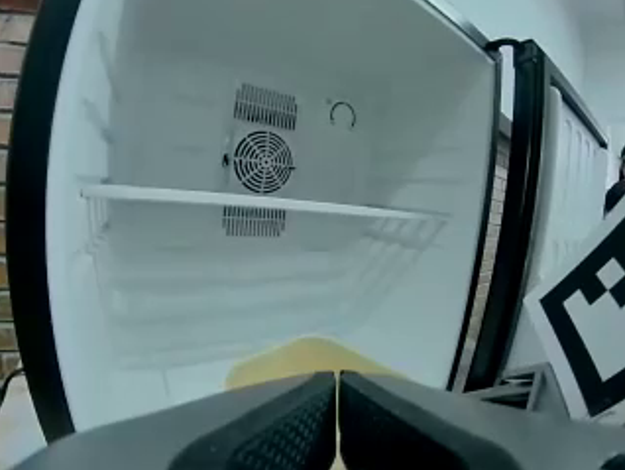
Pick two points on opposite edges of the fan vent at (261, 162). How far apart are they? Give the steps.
Real size: about 8.4 cm
Edges: (235, 176), (290, 148)
Size in the image = sqrt((290 - 235)^2 + (176 - 148)^2) = 62 px
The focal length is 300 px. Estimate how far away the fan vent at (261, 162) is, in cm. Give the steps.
Depth = focal length * real size / size in the image = 300 * 8.4 / 62 = 40.6 cm
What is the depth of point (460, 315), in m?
0.341
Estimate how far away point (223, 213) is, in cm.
37.0
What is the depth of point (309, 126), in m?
0.422
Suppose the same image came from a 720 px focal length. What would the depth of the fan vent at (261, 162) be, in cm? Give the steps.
Depth = focal length * real size / size in the image = 720 * 8.4 / 62 = 97.5 cm
